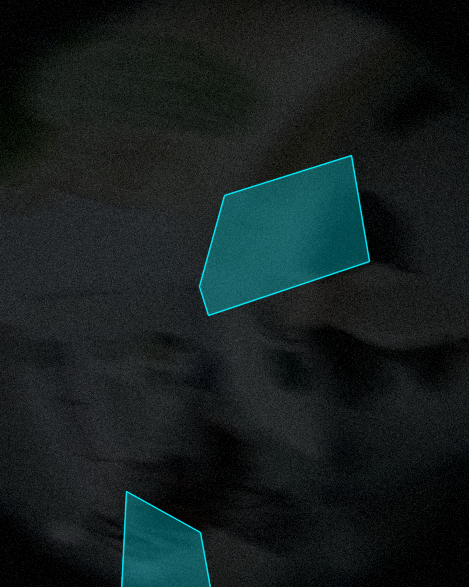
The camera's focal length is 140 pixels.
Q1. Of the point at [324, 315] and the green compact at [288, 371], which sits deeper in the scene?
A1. The green compact at [288, 371]

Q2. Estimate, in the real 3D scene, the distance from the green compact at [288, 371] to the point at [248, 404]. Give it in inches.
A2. Approx. 6.7 inches

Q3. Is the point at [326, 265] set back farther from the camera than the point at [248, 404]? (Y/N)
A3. N

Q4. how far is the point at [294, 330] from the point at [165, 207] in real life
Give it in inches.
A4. Approx. 10.9 inches

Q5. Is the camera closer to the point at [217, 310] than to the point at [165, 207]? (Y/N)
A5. N

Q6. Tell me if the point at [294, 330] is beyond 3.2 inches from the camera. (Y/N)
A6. Y

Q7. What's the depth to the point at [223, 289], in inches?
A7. Approx. 11.9 inches

